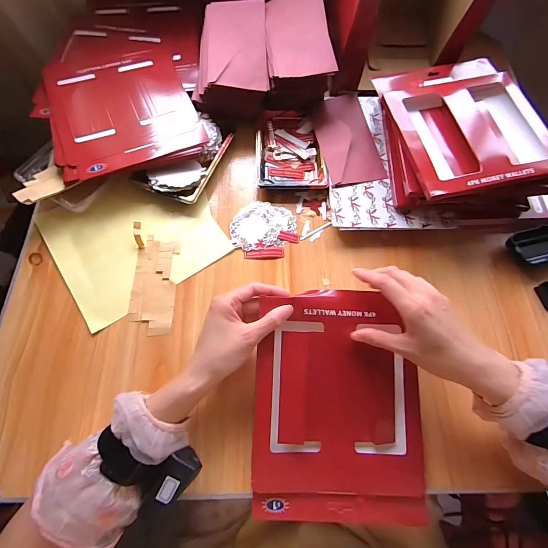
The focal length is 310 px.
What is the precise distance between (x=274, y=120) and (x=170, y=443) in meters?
0.508

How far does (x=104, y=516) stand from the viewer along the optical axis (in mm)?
293

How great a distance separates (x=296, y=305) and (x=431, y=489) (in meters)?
0.268

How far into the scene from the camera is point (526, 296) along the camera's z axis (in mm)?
445

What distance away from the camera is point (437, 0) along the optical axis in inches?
23.88

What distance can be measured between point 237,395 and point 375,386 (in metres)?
0.167

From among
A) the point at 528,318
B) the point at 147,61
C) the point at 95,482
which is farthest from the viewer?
the point at 147,61

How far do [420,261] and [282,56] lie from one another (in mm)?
382

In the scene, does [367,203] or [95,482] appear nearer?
[95,482]

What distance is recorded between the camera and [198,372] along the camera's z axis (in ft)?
1.062

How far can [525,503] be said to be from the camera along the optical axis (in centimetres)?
56.6

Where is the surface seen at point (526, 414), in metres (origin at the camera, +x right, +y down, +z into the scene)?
(0.232, 0.129, 0.286)

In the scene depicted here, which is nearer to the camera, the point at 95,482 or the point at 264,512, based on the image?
the point at 95,482

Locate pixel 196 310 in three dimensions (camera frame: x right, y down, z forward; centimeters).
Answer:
(-10.7, 5.1, 42.8)

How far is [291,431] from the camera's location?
34.8 centimetres

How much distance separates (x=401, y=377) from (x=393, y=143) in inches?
13.22

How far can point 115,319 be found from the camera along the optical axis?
1.378ft

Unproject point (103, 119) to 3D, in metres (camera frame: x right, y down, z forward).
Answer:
(-0.265, -0.241, 0.483)

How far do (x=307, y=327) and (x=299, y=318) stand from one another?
0.048 feet

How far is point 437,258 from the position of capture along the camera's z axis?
0.464 metres

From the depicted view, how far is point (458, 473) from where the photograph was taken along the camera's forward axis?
358 mm

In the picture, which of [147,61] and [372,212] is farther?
[147,61]

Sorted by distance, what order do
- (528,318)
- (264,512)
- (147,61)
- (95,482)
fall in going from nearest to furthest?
(95,482) → (264,512) → (528,318) → (147,61)
